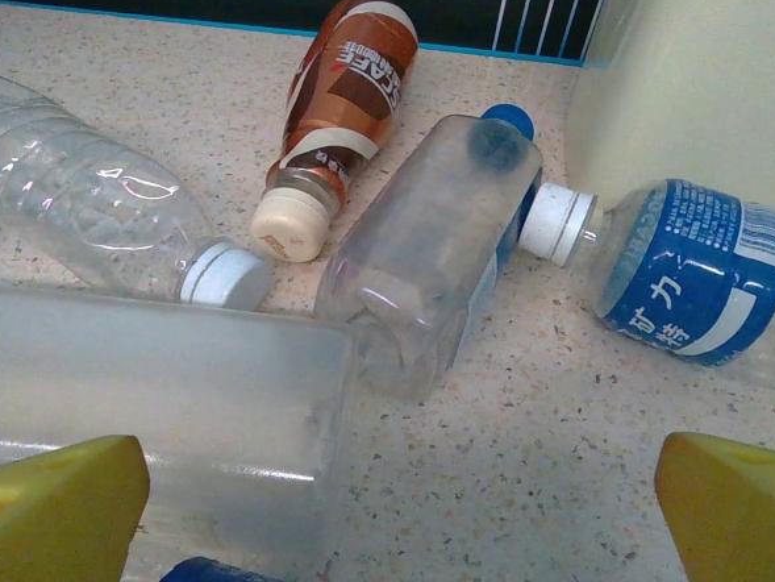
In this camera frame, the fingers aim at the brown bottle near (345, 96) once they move up.
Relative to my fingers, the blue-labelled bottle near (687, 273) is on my right.
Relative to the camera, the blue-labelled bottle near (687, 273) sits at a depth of 17 cm.
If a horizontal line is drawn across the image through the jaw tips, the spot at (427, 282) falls above it.
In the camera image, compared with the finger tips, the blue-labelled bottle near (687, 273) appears higher.
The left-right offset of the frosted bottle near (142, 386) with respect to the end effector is 6 cm left.
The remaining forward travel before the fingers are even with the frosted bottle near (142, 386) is 3 cm.
